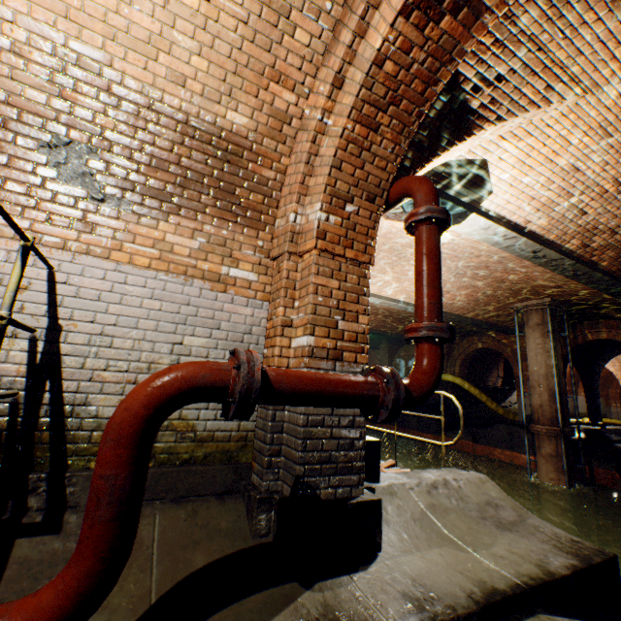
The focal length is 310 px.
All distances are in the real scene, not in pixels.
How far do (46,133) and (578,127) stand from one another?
589cm

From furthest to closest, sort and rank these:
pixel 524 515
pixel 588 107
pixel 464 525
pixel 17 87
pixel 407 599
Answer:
pixel 588 107
pixel 524 515
pixel 464 525
pixel 17 87
pixel 407 599

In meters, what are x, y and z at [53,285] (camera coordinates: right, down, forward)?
(-2.03, -0.20, 2.46)

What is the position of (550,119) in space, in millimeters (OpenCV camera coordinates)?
(3036, -2411, 3926)

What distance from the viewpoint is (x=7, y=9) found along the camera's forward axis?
2260 mm

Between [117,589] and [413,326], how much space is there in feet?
8.27

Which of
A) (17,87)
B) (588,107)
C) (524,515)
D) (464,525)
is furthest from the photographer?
(588,107)

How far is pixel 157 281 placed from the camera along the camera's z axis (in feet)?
9.24

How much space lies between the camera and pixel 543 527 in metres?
3.32

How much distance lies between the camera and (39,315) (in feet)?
7.85

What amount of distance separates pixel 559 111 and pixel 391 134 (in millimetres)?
2612

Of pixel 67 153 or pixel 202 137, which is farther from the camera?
pixel 202 137

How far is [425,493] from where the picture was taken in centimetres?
342

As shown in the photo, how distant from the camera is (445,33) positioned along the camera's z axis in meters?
2.39

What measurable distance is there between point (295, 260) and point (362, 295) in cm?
75

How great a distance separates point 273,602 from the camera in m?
1.89

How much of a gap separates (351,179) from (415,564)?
130 inches

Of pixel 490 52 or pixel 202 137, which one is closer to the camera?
pixel 202 137

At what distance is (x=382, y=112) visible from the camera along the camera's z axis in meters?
2.75

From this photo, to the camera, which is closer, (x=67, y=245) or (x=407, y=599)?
(x=407, y=599)

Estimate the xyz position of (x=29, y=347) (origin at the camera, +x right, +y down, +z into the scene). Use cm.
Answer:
(-211, 28, 234)

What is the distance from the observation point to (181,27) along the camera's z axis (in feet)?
8.49

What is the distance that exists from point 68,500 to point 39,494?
0.18 meters
